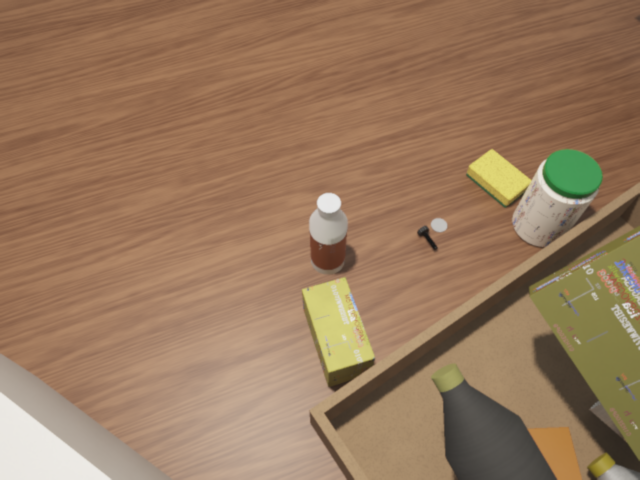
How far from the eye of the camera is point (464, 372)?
75.5 cm

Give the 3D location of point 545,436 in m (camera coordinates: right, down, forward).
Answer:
(0.266, 0.231, 0.649)

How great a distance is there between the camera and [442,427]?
0.718 m

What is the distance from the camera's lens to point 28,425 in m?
0.283

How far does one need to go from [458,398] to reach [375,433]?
194 millimetres

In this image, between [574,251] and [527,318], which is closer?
[527,318]

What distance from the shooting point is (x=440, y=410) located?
0.729 metres

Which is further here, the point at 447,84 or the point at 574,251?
the point at 447,84

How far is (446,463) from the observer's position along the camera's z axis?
69.6 centimetres

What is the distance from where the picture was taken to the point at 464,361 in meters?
0.762

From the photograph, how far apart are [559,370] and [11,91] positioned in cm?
104.7

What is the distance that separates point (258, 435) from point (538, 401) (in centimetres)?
37.4

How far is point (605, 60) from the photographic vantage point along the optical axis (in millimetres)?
1064

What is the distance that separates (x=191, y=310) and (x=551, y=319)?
0.485 meters

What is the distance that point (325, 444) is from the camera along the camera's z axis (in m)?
0.695

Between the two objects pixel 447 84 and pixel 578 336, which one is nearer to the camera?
pixel 578 336

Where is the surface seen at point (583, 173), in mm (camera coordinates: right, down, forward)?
(358, -90, 749)
